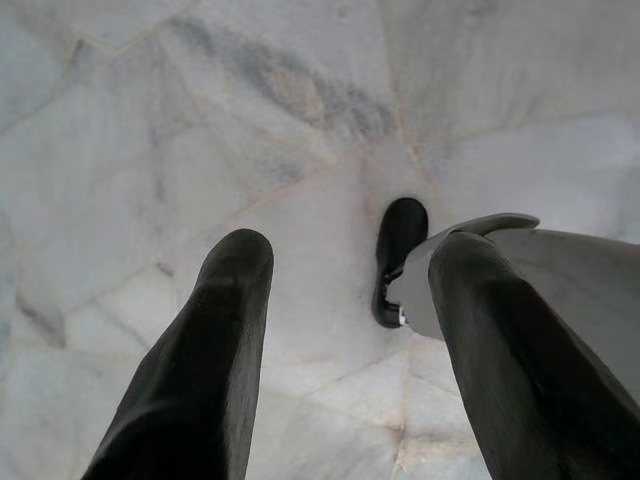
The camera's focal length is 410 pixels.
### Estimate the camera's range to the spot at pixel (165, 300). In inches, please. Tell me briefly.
Approximately 26.7 in.

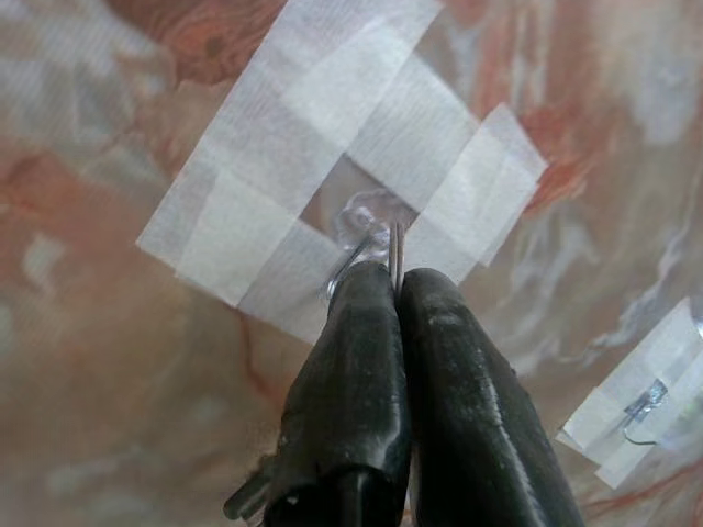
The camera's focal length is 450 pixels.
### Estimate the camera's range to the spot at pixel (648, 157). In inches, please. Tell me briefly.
Approximately 6.8 in.

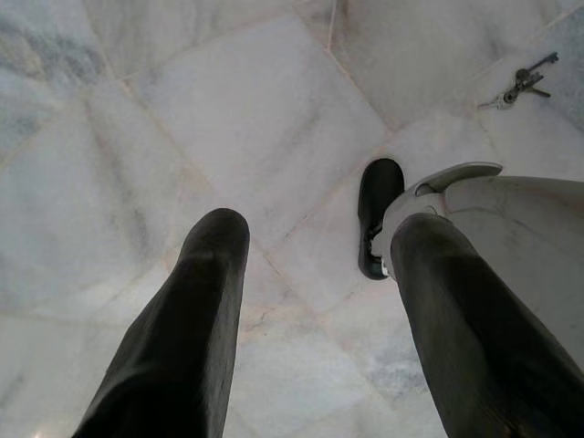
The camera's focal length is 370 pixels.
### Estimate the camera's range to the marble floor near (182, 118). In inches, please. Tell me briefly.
Approximately 24.7 in.

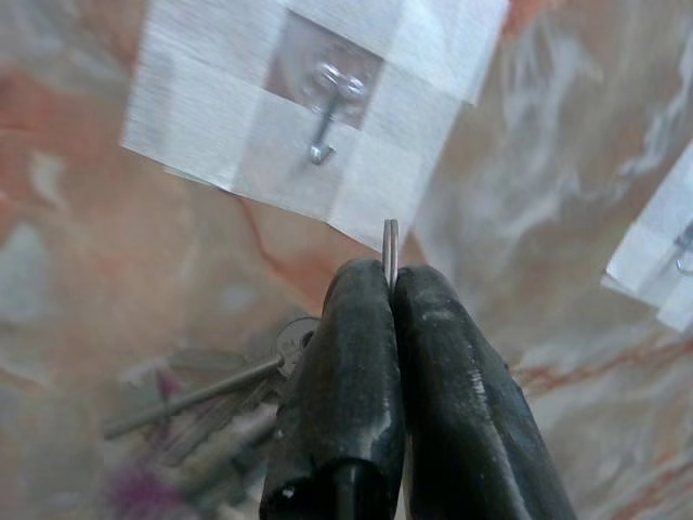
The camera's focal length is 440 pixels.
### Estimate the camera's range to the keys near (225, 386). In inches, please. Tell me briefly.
Approximately 6.9 in.

